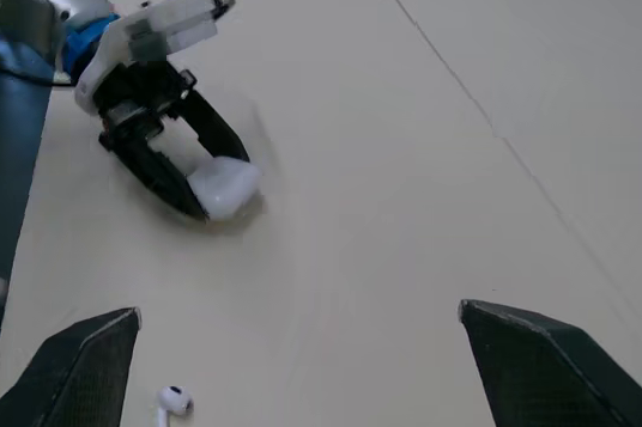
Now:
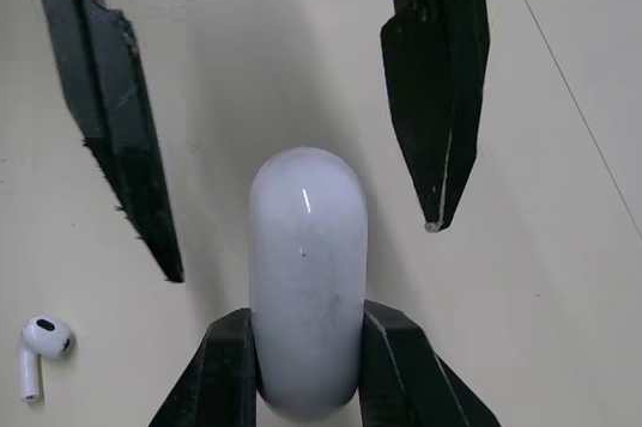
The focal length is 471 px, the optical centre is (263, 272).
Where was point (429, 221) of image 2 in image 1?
moved
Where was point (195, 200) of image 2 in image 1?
[276, 307]
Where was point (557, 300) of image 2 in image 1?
hidden
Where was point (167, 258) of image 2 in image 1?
moved
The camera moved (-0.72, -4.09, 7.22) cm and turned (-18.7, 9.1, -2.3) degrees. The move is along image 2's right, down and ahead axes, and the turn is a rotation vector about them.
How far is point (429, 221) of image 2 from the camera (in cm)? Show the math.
Match in image 1: it moved, so can't triangulate
Depth ~ 10.5 cm
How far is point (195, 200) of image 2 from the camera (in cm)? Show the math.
Match in image 1: (276, 307)
Lens distortion: small
With the camera's turn undone = (276, 307) rotated by (18.7, -9.1, 2.3) degrees = (201, 149)
Parallax in y = 149 - 200 = -51 px
Pixels from centre = 149 - 272 = -123 px
Depth = (focal length * move down - pixels from centre * move ahead) / parallax = (471 * (-4.09) - (-123) * 7.22) / (-51) = (-1926.39 - (-888.06)) / (-51) = -1038.33 / (-51) = 20.4 cm
